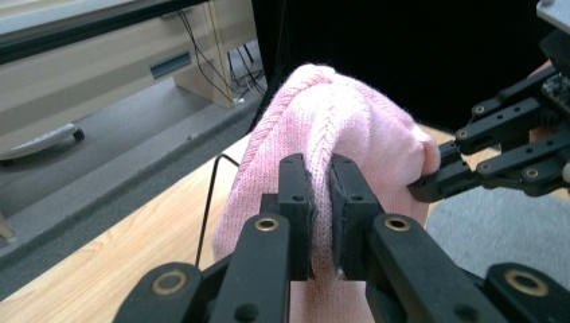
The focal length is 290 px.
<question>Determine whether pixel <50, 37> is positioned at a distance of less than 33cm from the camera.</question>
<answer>no</answer>
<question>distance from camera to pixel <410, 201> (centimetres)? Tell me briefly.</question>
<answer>20cm from the camera.</answer>
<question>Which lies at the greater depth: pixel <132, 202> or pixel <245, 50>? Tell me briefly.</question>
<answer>I think pixel <245, 50>.</answer>
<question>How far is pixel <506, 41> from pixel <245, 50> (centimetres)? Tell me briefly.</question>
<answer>Around 163cm, point to point.</answer>
